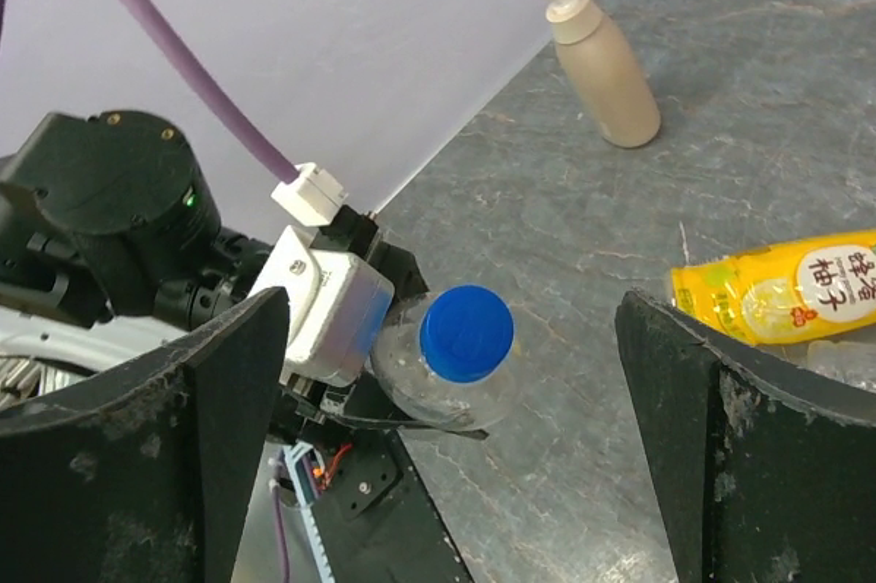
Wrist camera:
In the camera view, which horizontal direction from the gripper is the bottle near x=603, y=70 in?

Right.

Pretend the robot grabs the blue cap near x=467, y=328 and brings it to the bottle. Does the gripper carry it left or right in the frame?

Right.

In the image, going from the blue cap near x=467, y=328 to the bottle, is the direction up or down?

Up.

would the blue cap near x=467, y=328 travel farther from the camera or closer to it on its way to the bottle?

Farther.

